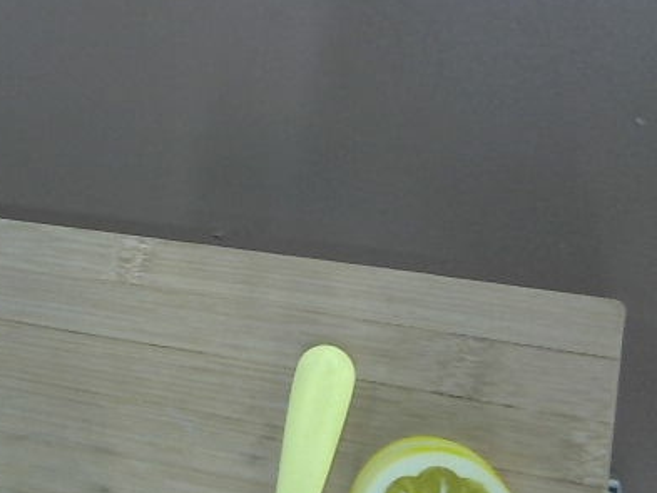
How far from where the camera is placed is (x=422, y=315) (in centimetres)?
29.1

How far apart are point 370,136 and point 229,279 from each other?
0.081 metres

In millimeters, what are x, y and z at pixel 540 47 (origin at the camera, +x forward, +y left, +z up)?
(305, -83, 78)

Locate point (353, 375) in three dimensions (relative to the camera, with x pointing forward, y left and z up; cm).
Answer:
(28.9, -0.9, -4.8)

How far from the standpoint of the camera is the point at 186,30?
13.07 inches

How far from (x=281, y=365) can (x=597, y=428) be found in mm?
116

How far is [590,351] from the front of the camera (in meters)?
0.280

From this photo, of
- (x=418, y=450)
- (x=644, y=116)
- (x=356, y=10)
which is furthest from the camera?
(x=356, y=10)

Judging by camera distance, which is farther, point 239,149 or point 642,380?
point 239,149

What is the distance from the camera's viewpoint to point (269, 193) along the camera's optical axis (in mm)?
321

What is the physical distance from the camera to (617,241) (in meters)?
0.295

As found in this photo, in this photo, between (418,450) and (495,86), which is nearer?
(418,450)

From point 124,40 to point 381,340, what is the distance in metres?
0.173

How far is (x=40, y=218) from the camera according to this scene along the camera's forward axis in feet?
1.107

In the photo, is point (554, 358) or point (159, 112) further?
point (159, 112)

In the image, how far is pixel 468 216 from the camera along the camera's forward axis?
0.305 meters

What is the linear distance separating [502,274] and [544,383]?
44 mm

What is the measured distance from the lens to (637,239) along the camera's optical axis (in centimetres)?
29.4

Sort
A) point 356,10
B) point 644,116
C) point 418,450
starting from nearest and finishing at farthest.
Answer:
1. point 418,450
2. point 644,116
3. point 356,10

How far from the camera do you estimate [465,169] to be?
12.07 inches

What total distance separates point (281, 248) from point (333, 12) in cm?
10.1

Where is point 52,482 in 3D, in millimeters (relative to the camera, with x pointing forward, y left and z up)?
(314, 112, -96)

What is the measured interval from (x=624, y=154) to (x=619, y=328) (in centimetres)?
6.7
